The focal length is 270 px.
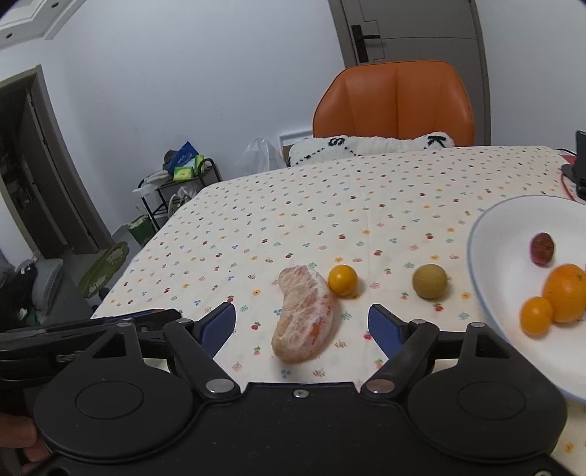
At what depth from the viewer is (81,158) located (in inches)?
74.03

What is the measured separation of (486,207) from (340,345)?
22.7 cm

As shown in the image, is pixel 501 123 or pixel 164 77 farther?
pixel 164 77

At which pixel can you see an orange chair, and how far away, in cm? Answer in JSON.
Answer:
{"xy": [396, 103], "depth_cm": 67.6}

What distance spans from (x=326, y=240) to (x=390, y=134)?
23.08 inches

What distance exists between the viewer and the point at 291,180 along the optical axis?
1.433 ft

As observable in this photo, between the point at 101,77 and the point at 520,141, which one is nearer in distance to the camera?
the point at 520,141

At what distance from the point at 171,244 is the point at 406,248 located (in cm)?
30.7

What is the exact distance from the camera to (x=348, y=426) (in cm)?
4.5

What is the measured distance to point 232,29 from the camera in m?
1.256

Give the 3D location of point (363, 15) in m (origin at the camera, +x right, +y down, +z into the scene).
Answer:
(0.342, -1.257, 1.106)

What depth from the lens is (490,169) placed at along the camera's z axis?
31.9cm

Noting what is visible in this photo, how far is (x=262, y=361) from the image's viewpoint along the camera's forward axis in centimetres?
18.1

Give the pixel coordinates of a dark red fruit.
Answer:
(542, 248)

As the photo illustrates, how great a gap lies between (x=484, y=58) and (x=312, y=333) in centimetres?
180.8

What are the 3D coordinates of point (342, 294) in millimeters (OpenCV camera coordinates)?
(32, 41, 209)

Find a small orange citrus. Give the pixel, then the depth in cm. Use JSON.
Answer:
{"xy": [342, 279], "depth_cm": 20.6}

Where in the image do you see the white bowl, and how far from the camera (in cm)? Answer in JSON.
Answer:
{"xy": [491, 234], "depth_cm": 18.1}

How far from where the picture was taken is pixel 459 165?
0.351 m

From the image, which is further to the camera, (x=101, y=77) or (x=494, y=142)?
(x=101, y=77)

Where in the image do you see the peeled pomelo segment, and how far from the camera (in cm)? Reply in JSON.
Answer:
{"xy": [303, 318], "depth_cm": 18.3}

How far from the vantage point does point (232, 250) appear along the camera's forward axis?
31.0 cm

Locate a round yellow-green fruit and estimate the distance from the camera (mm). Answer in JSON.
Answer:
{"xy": [429, 281], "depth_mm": 180}
